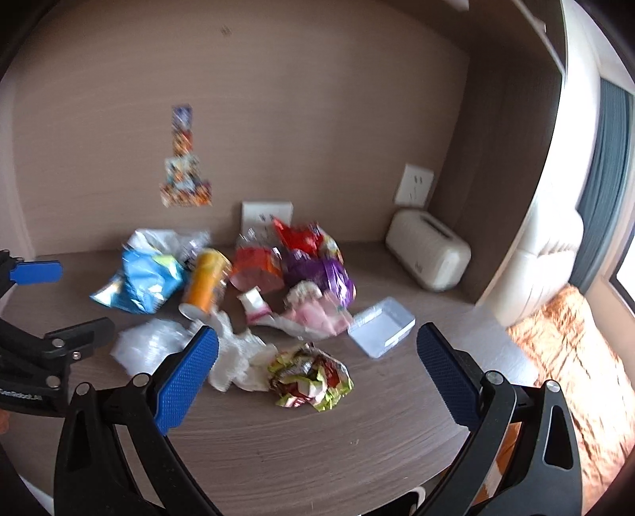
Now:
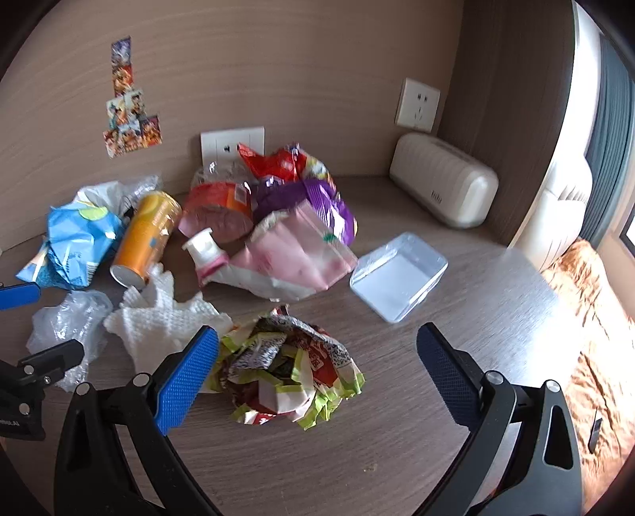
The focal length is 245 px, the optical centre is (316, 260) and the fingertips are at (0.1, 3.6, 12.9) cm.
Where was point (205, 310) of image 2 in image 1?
[255, 341]
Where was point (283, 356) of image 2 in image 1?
[312, 369]
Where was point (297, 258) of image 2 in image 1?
[320, 316]
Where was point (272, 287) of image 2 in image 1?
[304, 332]
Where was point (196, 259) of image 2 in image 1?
[247, 307]
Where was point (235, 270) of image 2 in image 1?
[283, 320]
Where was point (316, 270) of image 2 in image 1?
[330, 324]
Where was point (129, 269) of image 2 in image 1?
[197, 308]
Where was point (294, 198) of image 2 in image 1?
[315, 270]
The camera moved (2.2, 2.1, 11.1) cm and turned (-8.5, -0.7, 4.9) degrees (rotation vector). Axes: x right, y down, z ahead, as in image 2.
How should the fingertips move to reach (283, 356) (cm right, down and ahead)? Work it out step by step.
Same point in image 1: (312, 369)
Lens distortion: small
With the camera's turn undone = (312, 369) rotated by (8.5, 0.7, -4.9) degrees = (322, 328)
Shift in x = 322 − 283 = 39 px
Pixels from centre = 322 − 316 = 6 px
Depth = (focal length × move right − pixels from centre × move ahead) ÷ shift = (245 × 2.2 − 6 × 11.1) ÷ 39 = (539 − 66.6) ÷ 39 = 472.4 ÷ 39 = 12.1 cm
Right of the camera ≈ -1.7 cm
Down from the camera ≈ 5.0 cm
Offset = (right, down, depth) − fingertips = (-1.7, 5.0, 12.1) − (0.1, 3.6, 12.9) = (-1.8, 1.4, -0.8) cm
Would the fingertips close on that exact spot? maybe
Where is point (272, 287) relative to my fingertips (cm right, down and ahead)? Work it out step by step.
Same point in image 1: (304, 332)
Lens distortion: small
With the camera's turn undone = (304, 332) rotated by (8.5, 0.7, -4.9) degrees = (312, 295)
Shift in x = 312 − 272 = 40 px
Pixels from centre = 312 − 316 = -4 px
Depth = (focal length × move right − pixels from centre × move ahead) ÷ shift = (245 × 2.2 − (-4) × 11.1) ÷ 40 = (539 − (-44.4)) ÷ 40 = 583.4 ÷ 40 = 14.6 cm
Right of the camera = (x − centre x) × depth ÷ focal length = (272 − 316) × 14.6 ÷ 245 = -2.6 cm
Down from the camera = (y − centre y) × depth ÷ focal length = (287 − 260) × 14.6 ÷ 245 = 1.6 cm
Offset = (right, down, depth) − fingertips = (-2.6, 1.6, 14.6) − (0.1, 3.6, 12.9) = (-2.7, -2.0, 1.7) cm
Would the fingertips close on that exact spot? no
